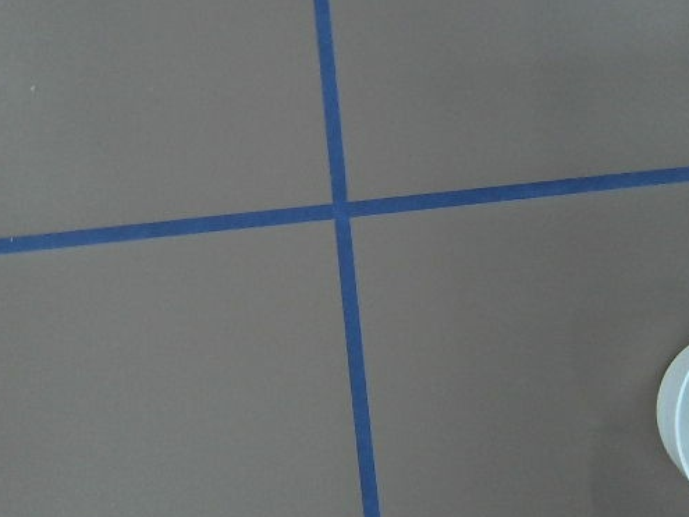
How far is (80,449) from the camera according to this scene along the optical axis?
0.393 meters

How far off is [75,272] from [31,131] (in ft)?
0.302

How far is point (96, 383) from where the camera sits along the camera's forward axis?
39.5 centimetres

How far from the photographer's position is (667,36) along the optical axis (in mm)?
412

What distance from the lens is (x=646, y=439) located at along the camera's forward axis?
40.2 cm

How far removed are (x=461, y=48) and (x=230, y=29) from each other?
146 millimetres

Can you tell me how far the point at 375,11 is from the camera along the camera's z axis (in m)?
0.408

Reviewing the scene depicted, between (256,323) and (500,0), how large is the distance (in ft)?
0.840

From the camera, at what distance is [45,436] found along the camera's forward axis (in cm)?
39.3

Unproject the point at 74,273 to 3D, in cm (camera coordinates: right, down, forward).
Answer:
(-16.6, 0.9, 39.7)

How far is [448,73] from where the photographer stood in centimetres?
40.8

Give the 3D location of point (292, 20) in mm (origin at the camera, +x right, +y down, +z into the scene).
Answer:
(-33, -150, 407)

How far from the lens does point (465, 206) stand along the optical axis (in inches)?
15.96

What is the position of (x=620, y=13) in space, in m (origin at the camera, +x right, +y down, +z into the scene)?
(0.177, -0.157, 0.412)

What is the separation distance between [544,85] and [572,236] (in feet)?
0.318

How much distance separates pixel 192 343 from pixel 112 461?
8.6 centimetres

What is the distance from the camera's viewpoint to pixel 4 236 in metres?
0.397

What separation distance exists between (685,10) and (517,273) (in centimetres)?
20.3
